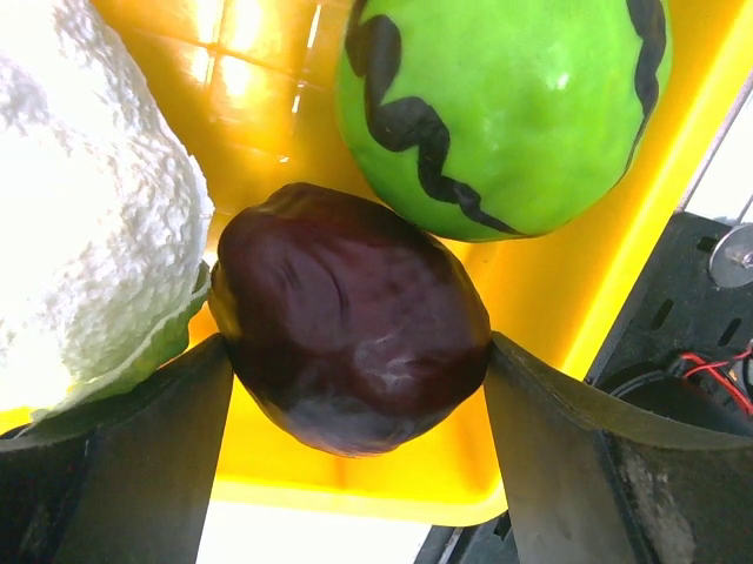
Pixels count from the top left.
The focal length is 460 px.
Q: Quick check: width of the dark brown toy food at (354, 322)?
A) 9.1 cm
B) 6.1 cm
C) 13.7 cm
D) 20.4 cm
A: B)
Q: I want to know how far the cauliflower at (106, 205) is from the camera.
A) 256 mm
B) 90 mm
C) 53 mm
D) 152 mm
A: B)
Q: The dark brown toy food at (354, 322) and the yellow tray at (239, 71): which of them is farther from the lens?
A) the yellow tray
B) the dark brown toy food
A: A)
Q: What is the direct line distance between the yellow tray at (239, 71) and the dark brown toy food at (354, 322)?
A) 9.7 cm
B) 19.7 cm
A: A)
